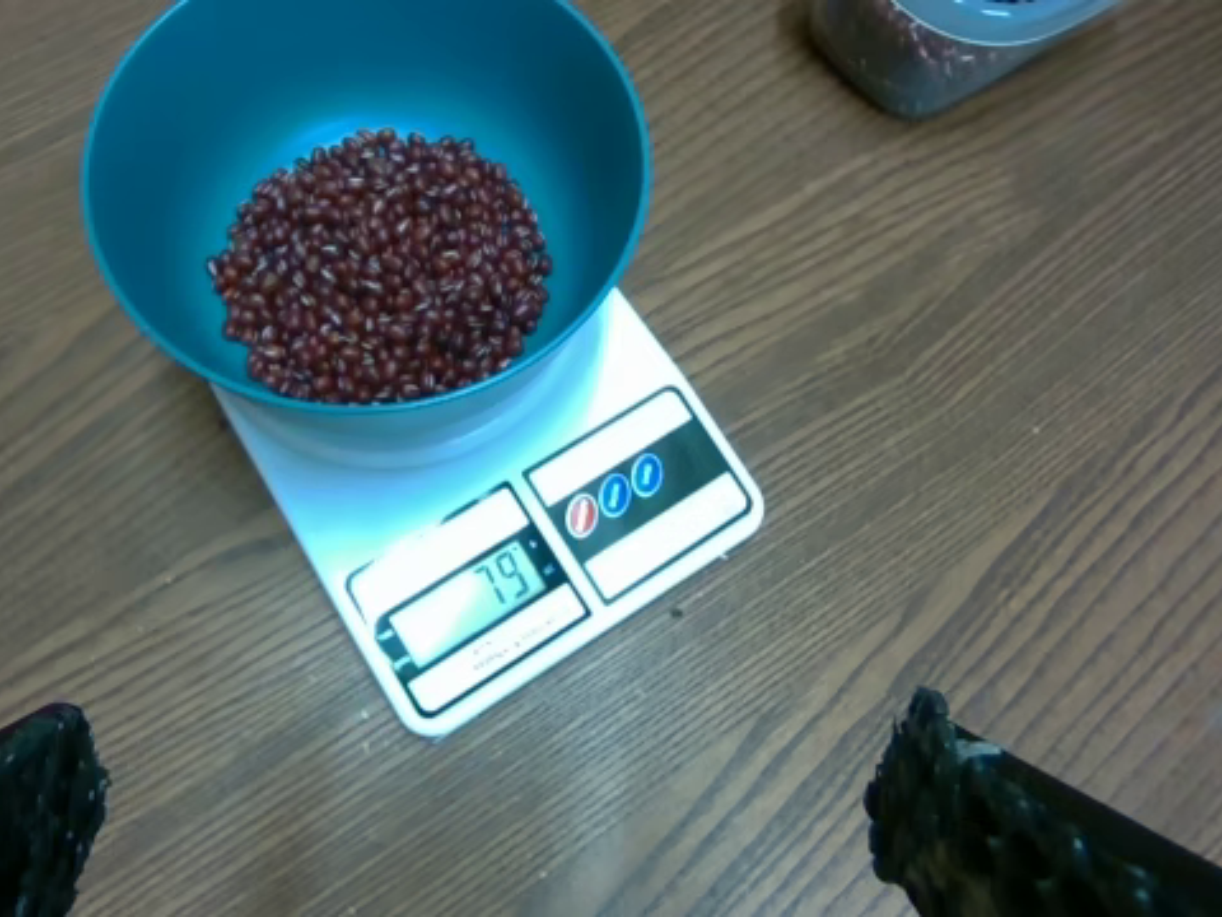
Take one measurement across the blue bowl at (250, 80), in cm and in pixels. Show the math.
True size: about 16.2 cm
Opposite edges: (85, 210), (645, 210)
Size in the image = 645 - 85 = 560 px
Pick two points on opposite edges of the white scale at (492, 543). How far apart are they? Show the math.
True size: about 15.1 cm
Opposite edges: (317, 569), (671, 361)
Size in the image = sqrt((671 - 317)^2 + (569 - 361)^2) = 411 px
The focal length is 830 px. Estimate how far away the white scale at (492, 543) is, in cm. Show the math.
Depth = focal length * true size / size in the image = 830 * 15.1 / 411 = 30.5 cm
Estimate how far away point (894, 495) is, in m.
0.322
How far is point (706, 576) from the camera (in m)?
0.309
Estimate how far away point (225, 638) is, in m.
0.297
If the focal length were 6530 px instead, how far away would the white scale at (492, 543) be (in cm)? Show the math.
Depth = focal length * true size / size in the image = 6530 * 15.1 / 411 = 239.9 cm
